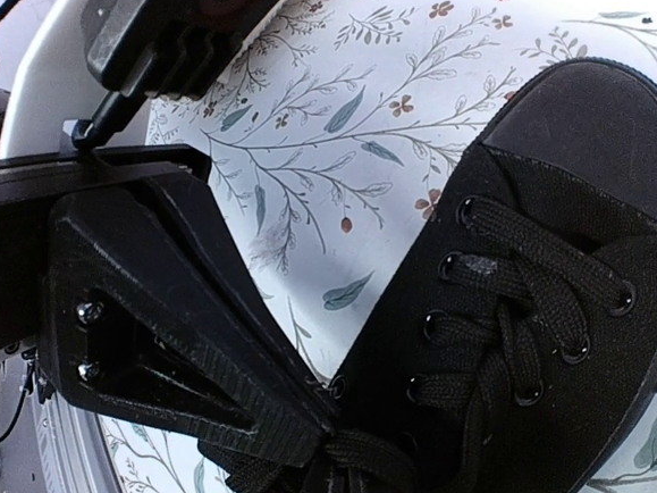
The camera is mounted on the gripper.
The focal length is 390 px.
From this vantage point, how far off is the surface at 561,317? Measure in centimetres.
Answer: 7.7
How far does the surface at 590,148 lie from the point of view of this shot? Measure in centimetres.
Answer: 8.2
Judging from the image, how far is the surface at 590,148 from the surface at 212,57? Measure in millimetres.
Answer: 97
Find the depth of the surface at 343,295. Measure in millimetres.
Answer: 167
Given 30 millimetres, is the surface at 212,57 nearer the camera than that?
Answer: No.
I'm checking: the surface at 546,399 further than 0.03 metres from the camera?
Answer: Yes.
